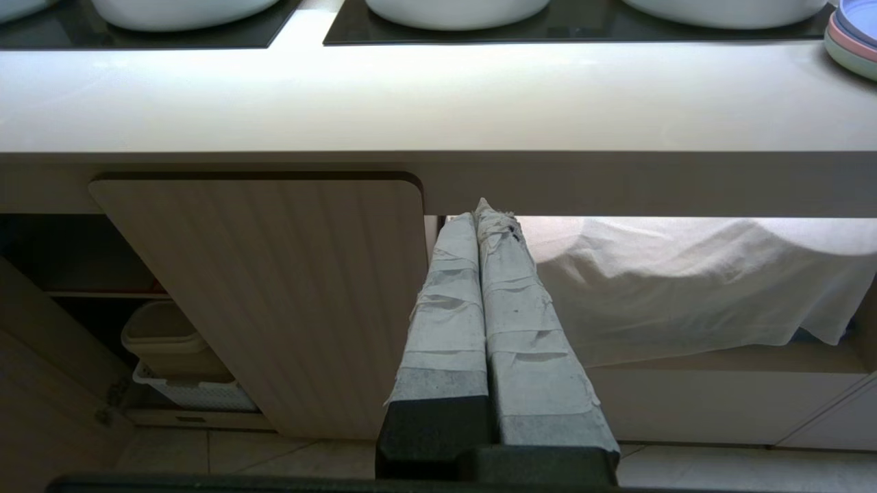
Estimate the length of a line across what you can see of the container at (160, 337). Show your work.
Actual size ≈ 20.0 cm
Opposite edges: (138, 310), (195, 381)
Size in the image = √((195 - 138)² + (381 - 310)²) = 91 px
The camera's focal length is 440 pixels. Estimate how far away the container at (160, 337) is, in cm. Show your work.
Distance from the camera = focal length × actual size / size in the image = 440 × 20.0 / 91 = 96.7 cm
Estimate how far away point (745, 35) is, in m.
0.60
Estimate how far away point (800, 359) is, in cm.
78.6
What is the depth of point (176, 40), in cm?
65.8
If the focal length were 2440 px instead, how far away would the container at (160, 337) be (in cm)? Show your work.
Distance from the camera = focal length × actual size / size in the image = 2440 × 20.0 / 91 = 536.3 cm
